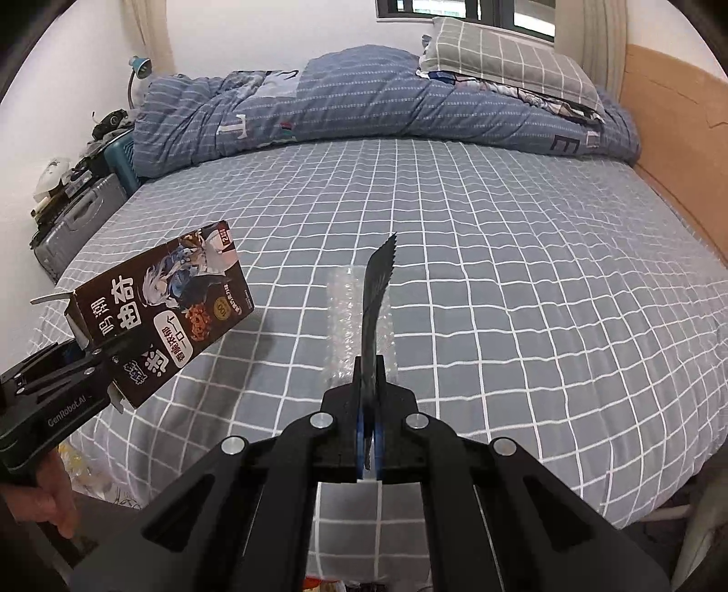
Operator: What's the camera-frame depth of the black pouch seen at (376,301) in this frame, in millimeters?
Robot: I'd say 97 millimeters.
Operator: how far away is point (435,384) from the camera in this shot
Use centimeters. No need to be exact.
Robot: 26 centimeters from the camera.
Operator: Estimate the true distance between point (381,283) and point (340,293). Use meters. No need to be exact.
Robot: Best guess: 0.21 meters.
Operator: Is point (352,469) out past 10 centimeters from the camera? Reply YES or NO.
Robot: NO
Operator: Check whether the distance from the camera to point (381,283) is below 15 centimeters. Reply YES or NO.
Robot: YES
